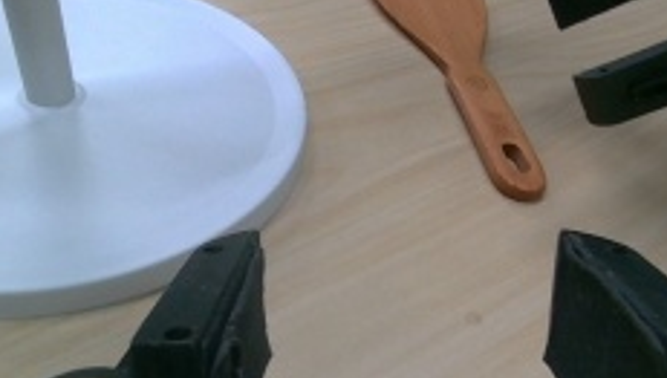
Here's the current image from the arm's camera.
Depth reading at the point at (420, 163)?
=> 27.7 centimeters
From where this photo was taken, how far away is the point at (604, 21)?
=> 41.9 centimeters
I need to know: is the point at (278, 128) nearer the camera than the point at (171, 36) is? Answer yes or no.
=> Yes
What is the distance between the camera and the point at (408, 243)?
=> 23.9 centimeters
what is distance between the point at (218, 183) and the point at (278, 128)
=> 4.0 centimeters
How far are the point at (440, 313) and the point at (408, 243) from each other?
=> 3.3 centimeters
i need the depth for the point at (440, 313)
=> 21.6 centimeters
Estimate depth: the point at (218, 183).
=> 23.6 centimeters
